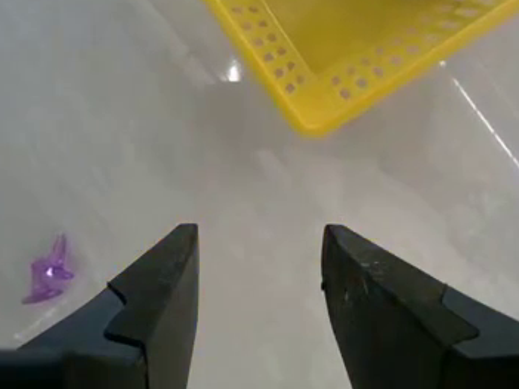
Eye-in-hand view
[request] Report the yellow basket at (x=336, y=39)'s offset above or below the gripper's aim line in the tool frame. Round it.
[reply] It's 4 cm up in the gripper's frame.
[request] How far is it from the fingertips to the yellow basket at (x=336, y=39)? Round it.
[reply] 13 cm away.
